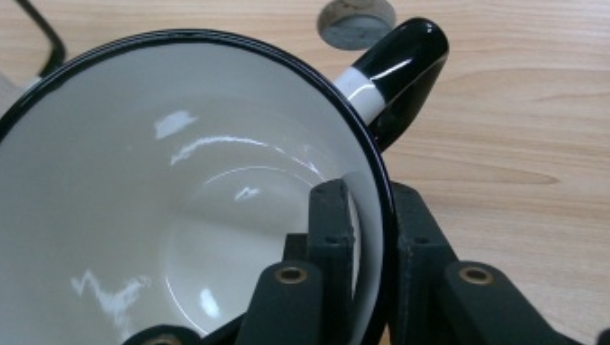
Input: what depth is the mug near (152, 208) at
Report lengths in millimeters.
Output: That's 131 millimeters.
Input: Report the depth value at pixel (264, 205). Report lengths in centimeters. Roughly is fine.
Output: Roughly 14 centimeters from the viewpoint.
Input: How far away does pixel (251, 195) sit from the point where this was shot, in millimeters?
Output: Roughly 140 millimeters from the viewpoint.
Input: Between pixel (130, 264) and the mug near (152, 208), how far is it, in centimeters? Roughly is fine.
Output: 2 centimeters
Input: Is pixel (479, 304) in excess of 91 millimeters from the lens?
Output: No
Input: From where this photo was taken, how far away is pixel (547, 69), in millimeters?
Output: 209 millimeters or so.
